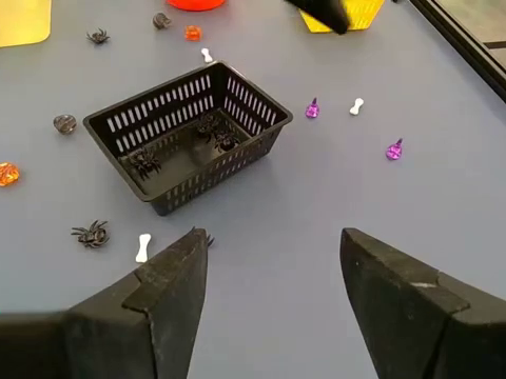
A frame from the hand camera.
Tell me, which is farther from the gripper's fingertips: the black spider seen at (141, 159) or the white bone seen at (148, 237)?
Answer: black spider
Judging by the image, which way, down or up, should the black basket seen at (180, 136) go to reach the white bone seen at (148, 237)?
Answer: down
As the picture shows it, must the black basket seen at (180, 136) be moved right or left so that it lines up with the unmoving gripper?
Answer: right
